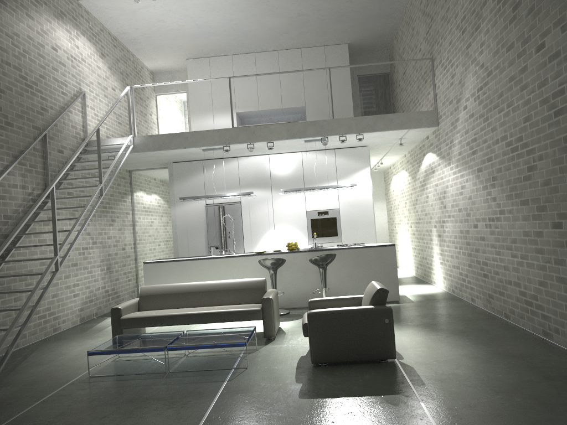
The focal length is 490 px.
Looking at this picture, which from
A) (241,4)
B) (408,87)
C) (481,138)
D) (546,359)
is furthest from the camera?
(408,87)

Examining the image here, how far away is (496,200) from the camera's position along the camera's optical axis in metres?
6.26

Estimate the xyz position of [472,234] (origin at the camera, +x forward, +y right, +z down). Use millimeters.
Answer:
(7374, 2831, 337)

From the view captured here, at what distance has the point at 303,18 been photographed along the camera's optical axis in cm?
1088

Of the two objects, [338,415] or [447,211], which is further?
[447,211]

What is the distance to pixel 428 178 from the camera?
387 inches

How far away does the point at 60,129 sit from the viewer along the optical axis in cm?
830

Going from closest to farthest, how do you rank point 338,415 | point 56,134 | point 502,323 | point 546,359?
1. point 338,415
2. point 546,359
3. point 502,323
4. point 56,134

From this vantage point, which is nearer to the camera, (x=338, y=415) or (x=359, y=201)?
(x=338, y=415)

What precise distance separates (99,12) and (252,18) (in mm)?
3137

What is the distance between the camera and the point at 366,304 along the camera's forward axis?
16.7ft

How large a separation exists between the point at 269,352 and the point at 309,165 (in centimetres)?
556

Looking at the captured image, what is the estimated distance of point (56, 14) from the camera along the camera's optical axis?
847 centimetres

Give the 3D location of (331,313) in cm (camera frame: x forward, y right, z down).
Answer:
(480, 47, 99)

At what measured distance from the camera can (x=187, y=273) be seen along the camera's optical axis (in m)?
8.58

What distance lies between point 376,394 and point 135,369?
8.68ft

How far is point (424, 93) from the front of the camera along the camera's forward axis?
31.7 feet

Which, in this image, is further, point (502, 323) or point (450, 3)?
point (450, 3)

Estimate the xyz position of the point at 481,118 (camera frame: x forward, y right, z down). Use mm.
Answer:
(6595, 2659, -1268)

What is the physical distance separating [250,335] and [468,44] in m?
4.97

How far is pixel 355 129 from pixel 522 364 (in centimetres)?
537

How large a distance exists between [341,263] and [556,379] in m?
4.64

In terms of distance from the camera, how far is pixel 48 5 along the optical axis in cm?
823
